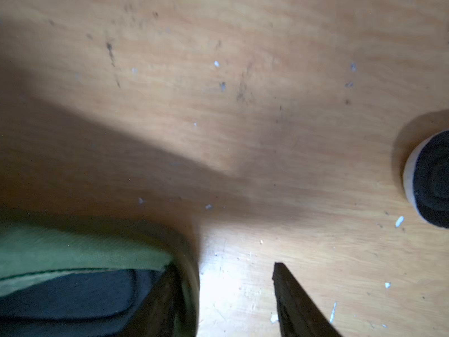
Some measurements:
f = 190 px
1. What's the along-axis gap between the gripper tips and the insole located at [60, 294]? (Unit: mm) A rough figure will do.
Around 12 mm forward.
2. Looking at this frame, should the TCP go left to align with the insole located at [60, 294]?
yes
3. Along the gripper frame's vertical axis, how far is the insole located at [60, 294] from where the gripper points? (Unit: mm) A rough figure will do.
37 mm down relative to the gripper axis.
